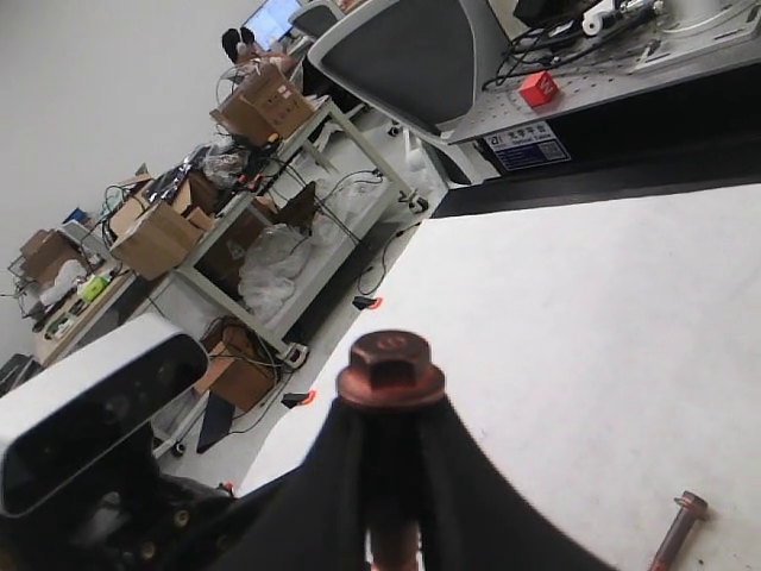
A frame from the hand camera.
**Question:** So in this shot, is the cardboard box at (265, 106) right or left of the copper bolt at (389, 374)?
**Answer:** left

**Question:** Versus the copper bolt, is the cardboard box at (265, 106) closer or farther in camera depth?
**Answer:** farther

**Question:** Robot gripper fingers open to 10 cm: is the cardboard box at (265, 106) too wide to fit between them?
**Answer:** yes

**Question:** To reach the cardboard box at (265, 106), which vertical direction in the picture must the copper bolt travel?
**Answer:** up

